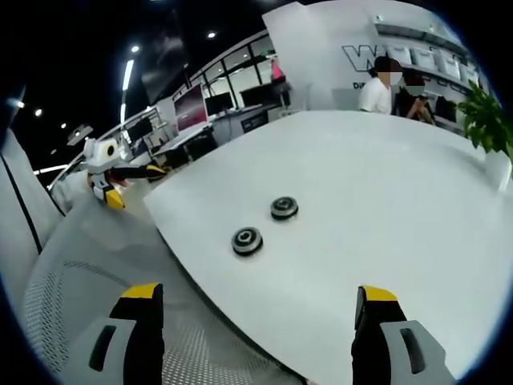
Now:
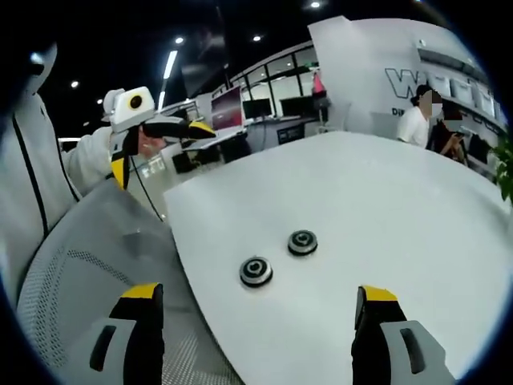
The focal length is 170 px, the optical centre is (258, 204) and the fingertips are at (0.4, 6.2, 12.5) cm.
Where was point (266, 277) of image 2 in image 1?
[256, 244]
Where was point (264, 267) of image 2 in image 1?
[253, 235]
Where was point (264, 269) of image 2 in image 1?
[253, 236]
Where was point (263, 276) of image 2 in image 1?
[254, 243]
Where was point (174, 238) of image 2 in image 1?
[161, 233]
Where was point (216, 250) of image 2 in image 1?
[204, 232]
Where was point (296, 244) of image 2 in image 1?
[278, 209]
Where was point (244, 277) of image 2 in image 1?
[236, 247]
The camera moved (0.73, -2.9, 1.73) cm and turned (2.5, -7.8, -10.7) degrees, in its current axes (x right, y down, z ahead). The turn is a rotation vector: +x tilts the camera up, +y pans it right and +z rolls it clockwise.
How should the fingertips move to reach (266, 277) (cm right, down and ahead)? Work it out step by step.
In image 1: (256, 244)
Lens distortion: too large to triangulate
Depth by eye ≈ 19.2 cm
Right of the camera ≈ 0.9 cm
Down from the camera ≈ 8.9 cm
From the fingertips = (right, down, depth) - fingertips = (0.9, 8.9, 19.2) - (0.4, 6.2, 12.5) = (0.5, 2.7, 6.7) cm
Would the fingertips close on that exact spot? no
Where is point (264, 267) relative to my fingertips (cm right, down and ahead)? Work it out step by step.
In image 1: (253, 235)
Lens distortion: too large to triangulate
Depth by eye ≈ 20.2 cm
Right of the camera ≈ 0.7 cm
Down from the camera ≈ 7.9 cm
From the fingertips = (right, down, depth) - fingertips = (0.7, 7.9, 20.2) - (0.4, 6.2, 12.5) = (0.3, 1.7, 7.7) cm
Would the fingertips close on that exact spot? no
